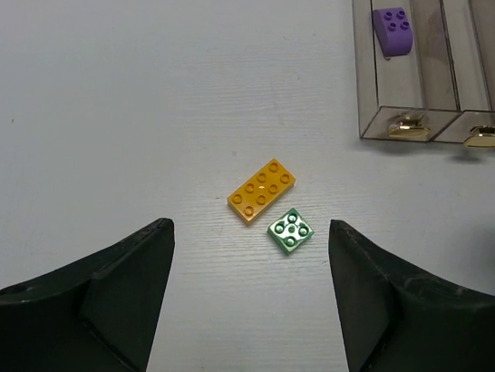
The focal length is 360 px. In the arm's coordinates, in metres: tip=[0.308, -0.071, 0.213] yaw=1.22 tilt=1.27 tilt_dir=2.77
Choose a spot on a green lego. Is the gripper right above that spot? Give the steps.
Green lego: at (290, 230)
Where the gripper would land: (242, 285)
Gap right in the picture ≈ 0.044 m
Gap up in the picture ≈ 0.049 m
Picture right, in the arm's axes = (cos(yaw), sin(yaw)) = (cos(1.22), sin(1.22)) = (0.344, 0.939)
Picture up, in the arm's axes = (-sin(yaw), cos(yaw)) = (-0.939, 0.344)
Move = gap right × picture right + gap up × picture up = 0.044 × (0.344, 0.939) + 0.049 × (-0.939, 0.344) = (-0.031, 0.058) m
Target = tip + move = (0.308, -0.071) + (-0.031, 0.058) = (0.277, -0.013) m
Distance to move = √((-0.031)² + 0.058²) = 0.066 m
Lined up (within 0.02 m)? 0.066 ≥ 0.02, so no
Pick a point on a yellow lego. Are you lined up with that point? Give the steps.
Yellow lego: at (272, 180)
Where the gripper would land: (242, 285)
Gap right in the picture ≈ 0.027 m
Gap up in the picture ≈ 0.098 m
Picture right, in the arm's axes = (cos(yaw), sin(yaw)) = (cos(1.22), sin(1.22)) = (0.344, 0.939)
Picture up, in the arm's axes = (-sin(yaw), cos(yaw)) = (-0.939, 0.344)
Move = gap right × picture right + gap up × picture up = 0.027 × (0.344, 0.939) + 0.098 × (-0.939, 0.344) = (-0.083, 0.059) m
Target = tip + move = (0.308, -0.071) + (-0.083, 0.059) = (0.225, -0.012) m
Distance to move = √((-0.083)² + 0.059²) = 0.102 m
Lined up (within 0.02 m)? 0.102 ≥ 0.02, so no
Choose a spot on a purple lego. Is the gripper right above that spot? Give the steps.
Purple lego: at (393, 29)
Where the gripper would land: (242, 285)
Gap right in the picture ≈ 0.168 m
Gap up in the picture ≈ 0.286 m
Picture right, in the arm's axes = (cos(yaw), sin(yaw)) = (cos(1.22), sin(1.22)) = (0.344, 0.939)
Picture up, in the arm's axes = (-sin(yaw), cos(yaw)) = (-0.939, 0.344)
Move = gap right × picture right + gap up × picture up = 0.168 × (0.344, 0.939) + 0.286 × (-0.939, 0.344) = (-0.211, 0.256) m
Target = tip + move = (0.308, -0.071) + (-0.211, 0.256) = (0.097, 0.185) m
Distance to move = √((-0.211)² + 0.256²) = 0.332 m
Lined up (within 0.02 m)? 0.332 ≥ 0.02, so no
